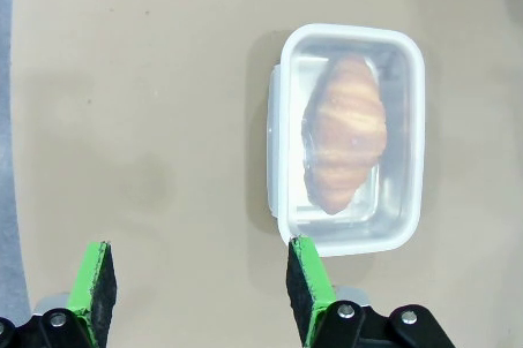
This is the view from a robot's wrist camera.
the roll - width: 7.9 centimeters.
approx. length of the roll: 13.6 centimeters.
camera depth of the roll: 38.3 centimeters.
